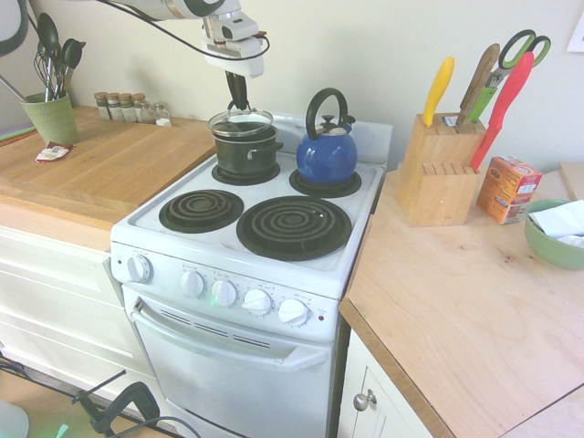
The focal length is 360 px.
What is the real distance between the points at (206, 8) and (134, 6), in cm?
14.3
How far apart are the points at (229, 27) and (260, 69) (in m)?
0.099
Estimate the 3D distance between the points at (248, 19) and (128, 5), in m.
0.229
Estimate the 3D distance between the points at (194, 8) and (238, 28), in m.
0.098
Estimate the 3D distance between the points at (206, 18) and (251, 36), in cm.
9.8
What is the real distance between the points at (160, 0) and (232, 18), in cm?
14.4
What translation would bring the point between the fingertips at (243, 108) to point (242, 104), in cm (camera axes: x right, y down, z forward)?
0.0, -0.4, -1.7
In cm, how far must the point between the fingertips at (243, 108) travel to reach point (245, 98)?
2.9
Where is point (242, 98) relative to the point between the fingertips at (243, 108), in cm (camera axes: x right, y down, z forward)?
0.2, -1.6, -2.8
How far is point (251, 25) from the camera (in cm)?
72.9
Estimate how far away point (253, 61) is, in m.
0.748
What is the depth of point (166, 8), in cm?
66.4
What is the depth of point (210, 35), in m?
0.759
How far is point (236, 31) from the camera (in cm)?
71.2
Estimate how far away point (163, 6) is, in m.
0.663
